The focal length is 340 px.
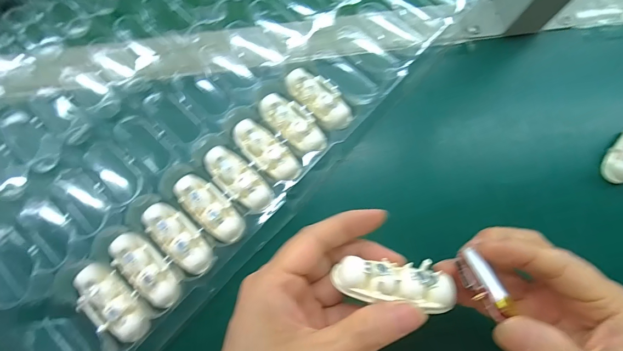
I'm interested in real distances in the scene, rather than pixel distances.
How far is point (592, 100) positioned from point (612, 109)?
1.8cm

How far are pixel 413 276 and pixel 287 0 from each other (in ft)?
0.854

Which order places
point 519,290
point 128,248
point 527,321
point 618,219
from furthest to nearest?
point 618,219 > point 128,248 > point 519,290 > point 527,321

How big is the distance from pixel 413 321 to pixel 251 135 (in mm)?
173

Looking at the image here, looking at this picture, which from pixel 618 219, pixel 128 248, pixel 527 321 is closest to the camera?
pixel 527 321

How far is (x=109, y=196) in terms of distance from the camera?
0.868 ft

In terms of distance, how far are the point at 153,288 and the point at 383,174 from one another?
196 mm

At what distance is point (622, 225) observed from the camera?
0.272 meters

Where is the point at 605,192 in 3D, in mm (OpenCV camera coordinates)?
(240, 14, 275)

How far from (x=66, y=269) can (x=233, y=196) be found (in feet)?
0.408

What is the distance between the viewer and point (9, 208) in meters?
0.265

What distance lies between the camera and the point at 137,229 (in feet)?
0.833

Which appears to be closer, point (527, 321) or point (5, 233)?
point (527, 321)

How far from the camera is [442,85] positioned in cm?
29.7

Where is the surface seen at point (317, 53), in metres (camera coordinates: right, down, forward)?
(0.005, -0.107, 0.296)

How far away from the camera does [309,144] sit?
0.272 meters

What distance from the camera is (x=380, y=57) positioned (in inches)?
11.67

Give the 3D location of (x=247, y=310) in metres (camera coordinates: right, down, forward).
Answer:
(-0.032, 0.067, 0.167)

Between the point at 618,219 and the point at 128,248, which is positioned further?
the point at 618,219

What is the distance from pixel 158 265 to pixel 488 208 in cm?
25.6

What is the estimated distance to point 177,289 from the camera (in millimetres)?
236

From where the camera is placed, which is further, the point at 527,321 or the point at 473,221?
the point at 473,221

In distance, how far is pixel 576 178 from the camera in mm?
275
